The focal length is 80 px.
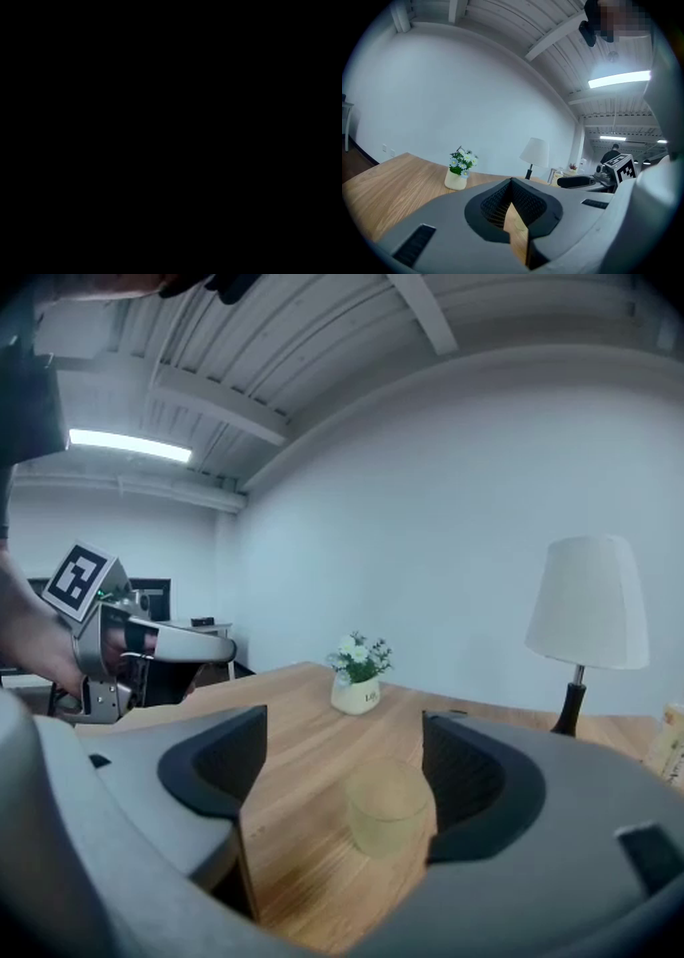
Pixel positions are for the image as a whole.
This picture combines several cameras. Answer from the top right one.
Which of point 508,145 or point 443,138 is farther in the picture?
point 508,145

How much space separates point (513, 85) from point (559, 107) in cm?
113.9

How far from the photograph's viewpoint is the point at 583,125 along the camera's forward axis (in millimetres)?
2046

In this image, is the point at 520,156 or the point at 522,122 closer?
the point at 520,156

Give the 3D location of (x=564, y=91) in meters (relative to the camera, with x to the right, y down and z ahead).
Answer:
(1.202, -1.006, 1.523)

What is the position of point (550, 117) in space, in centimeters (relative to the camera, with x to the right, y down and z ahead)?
(73.2, -33.6, 142.4)

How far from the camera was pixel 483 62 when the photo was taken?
821 millimetres

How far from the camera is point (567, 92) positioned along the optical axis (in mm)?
1548

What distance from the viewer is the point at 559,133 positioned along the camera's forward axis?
159.7 cm

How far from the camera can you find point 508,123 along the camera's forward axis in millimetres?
1038

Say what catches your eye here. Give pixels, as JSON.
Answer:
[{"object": "person", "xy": [613, 155]}, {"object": "beamed ceiling", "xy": [502, 20]}]

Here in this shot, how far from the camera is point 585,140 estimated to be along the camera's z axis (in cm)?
273.1

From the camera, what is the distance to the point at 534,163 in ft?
1.301

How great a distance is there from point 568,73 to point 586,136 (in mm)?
3044

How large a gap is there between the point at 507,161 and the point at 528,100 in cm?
94.6

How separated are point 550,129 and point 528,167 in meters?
0.796

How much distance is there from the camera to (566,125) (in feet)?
5.716

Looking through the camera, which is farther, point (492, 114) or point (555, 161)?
point (555, 161)
